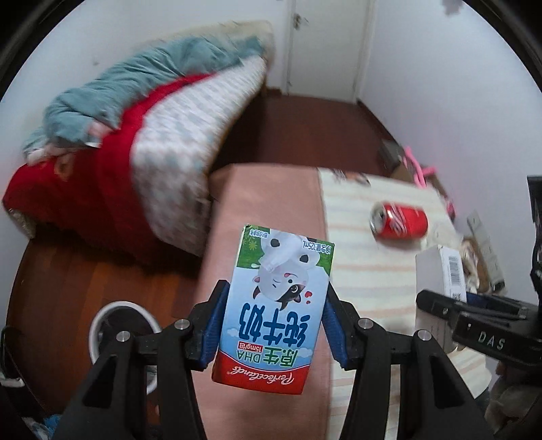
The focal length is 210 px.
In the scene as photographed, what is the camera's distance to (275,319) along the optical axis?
8.9 cm

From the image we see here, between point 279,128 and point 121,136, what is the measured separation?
127.2 cm

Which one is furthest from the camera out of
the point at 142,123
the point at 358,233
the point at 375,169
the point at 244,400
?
the point at 375,169

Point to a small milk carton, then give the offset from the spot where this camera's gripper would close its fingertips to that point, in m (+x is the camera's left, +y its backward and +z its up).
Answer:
[278,305], offset (-0.003, 0.039, 0.000)

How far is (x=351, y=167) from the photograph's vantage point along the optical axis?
1.24 metres

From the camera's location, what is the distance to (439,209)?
1.444 ft

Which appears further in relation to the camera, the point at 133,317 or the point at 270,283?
the point at 133,317

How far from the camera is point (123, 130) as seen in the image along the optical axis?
461 mm

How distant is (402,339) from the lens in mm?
63

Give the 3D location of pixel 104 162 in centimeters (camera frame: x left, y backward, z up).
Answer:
(47.2, -41.8, 18.8)

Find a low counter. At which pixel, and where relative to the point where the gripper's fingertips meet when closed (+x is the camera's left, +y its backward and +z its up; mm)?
(356, 271), offset (-142, -198, -36)

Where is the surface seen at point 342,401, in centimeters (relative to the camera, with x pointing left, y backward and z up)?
(-9.8, -20.4, -24.2)

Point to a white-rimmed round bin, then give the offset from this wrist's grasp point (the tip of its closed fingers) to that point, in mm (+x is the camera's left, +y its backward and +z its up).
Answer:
(119,325), offset (443, -299, -241)

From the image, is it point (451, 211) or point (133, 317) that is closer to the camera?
point (133, 317)

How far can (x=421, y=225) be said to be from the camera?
0.33 m

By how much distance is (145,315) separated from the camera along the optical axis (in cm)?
40.9

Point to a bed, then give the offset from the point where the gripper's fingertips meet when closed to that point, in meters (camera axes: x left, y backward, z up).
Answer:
[119,152], offset (0.417, -0.290, 0.244)

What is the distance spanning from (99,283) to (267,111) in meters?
1.82

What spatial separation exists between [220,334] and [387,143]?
164.5 centimetres

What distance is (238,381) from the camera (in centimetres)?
8.0

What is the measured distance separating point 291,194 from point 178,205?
0.963 feet
